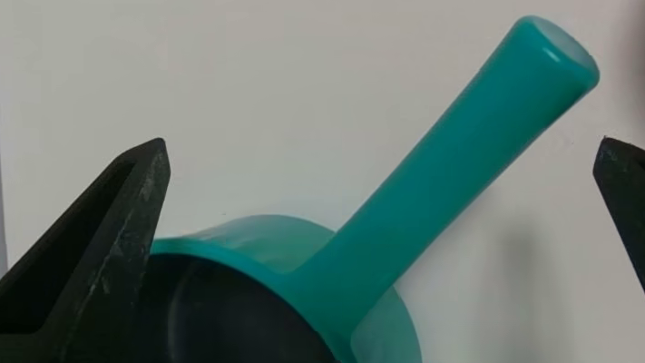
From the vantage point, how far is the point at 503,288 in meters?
0.20

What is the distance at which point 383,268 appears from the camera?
13.2 cm

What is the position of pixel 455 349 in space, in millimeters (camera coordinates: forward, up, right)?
(205, -59, 47)

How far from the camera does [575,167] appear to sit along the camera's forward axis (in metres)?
0.18

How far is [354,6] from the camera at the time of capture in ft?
0.65

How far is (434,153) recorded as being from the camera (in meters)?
0.12

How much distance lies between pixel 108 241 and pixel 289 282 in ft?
0.20

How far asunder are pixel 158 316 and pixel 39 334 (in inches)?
6.22

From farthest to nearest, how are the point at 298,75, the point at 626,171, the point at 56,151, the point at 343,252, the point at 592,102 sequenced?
the point at 56,151
the point at 298,75
the point at 592,102
the point at 343,252
the point at 626,171

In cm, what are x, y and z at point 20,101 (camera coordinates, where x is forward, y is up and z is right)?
(26.0, 3.6, -13.4)

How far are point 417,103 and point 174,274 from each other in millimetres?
110

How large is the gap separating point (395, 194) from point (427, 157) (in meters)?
0.01

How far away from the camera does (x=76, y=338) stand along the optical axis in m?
0.08

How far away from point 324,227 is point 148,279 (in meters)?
0.07

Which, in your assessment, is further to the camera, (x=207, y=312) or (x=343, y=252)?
(x=207, y=312)

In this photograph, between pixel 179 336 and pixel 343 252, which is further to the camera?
pixel 179 336

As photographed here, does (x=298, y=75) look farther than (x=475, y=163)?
Yes

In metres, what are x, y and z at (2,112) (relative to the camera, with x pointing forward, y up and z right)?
(0.264, 0.031, -0.144)

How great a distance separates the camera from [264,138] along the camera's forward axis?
220mm

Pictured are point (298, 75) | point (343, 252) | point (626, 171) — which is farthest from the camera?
point (298, 75)

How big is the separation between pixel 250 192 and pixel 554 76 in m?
0.14

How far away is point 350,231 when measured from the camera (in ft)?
0.43

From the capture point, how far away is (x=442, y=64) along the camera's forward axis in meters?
0.19
